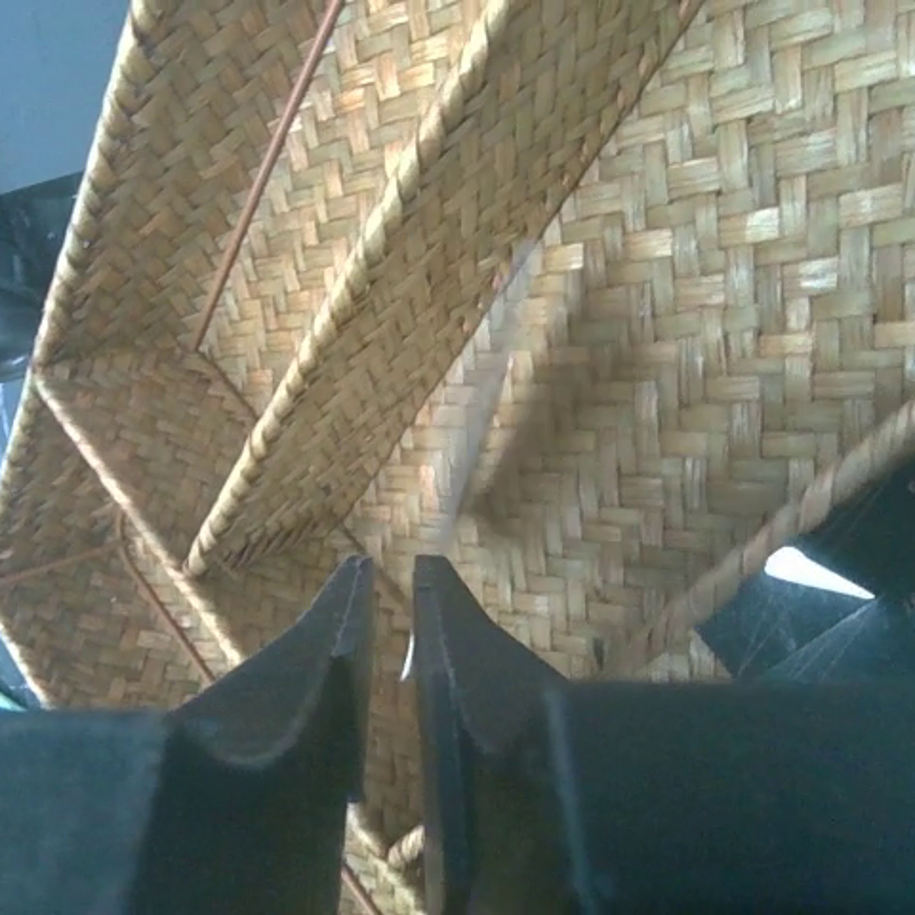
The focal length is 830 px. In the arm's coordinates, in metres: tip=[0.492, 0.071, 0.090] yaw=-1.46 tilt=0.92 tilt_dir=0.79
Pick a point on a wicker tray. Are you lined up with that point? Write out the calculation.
Wicker tray: at (835, 229)
Going straight down, the gripper lands at: (574, 499)
Error right in the picture ≈ 0.053 m
Error up in the picture ≈ 0.062 m
Picture right, in the arm's axes = (cos(yaw), sin(yaw)) = (cos(-1.46), sin(-1.46)) = (0.111, -0.994)
Picture up, in the arm's axes = (-sin(yaw), cos(yaw)) = (0.994, 0.111)
Move = error right · picture right + error up · picture up = 0.053 · (0.111, -0.994) + 0.062 · (0.994, 0.111) = (0.068, -0.046) m
New position = tip + move = (0.492, 0.071) + (0.068, -0.046) = (0.560, 0.025) m
Distance to move = √(0.068² + (-0.046)²) = 0.082 m
Lined up (within 0.02 m)? 0.082 ≥ 0.02, so no
